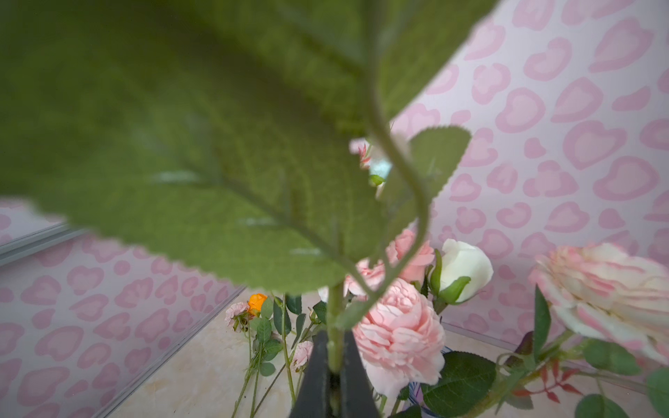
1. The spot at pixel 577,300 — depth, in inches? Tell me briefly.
The camera is separated from the spot at pixel 577,300 by 5.6 inches.
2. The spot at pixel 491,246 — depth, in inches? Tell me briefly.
The camera is separated from the spot at pixel 491,246 by 21.0 inches.
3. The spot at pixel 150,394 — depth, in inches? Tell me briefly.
The camera is separated from the spot at pixel 150,394 by 22.3 inches.
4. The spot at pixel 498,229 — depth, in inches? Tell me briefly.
The camera is separated from the spot at pixel 498,229 by 20.2 inches.
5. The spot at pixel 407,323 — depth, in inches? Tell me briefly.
The camera is separated from the spot at pixel 407,323 by 6.2 inches.
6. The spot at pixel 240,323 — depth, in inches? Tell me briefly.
The camera is separated from the spot at pixel 240,323 by 26.9 inches.
